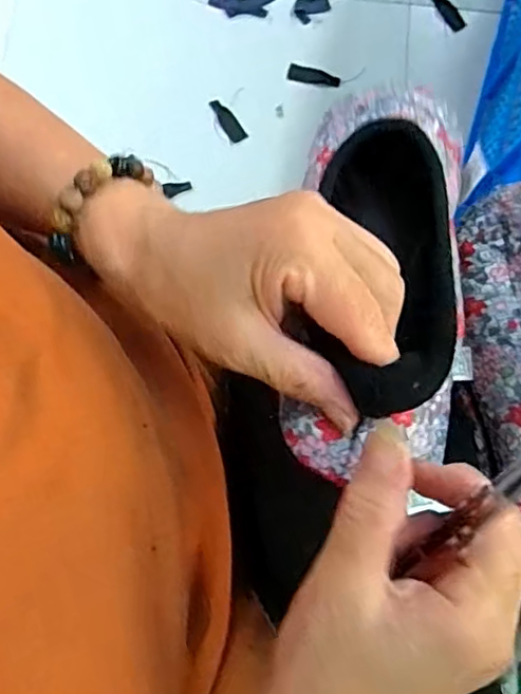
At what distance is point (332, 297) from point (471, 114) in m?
0.875

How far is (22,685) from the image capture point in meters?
0.193

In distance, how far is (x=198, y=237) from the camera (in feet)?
0.777

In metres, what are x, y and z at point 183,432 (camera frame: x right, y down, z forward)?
(-0.037, 0.039, 0.296)

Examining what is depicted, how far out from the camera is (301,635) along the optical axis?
21.5cm

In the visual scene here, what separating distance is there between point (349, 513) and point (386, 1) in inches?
37.79

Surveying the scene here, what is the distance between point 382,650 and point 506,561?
49 mm

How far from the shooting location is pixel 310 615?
0.214 m

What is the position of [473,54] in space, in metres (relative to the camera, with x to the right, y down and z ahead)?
(0.329, -0.456, 0.992)

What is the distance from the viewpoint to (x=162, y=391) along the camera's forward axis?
291mm

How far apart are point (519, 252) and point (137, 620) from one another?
0.296 m

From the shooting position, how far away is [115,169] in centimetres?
26.8

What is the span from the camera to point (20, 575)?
0.199m

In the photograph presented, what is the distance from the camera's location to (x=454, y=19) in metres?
0.981

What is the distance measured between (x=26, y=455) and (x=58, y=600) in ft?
0.159

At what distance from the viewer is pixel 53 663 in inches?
7.91

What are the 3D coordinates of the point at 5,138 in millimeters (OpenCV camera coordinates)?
(-115, -94, 279)

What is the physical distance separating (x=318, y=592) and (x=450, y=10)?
39.58 inches
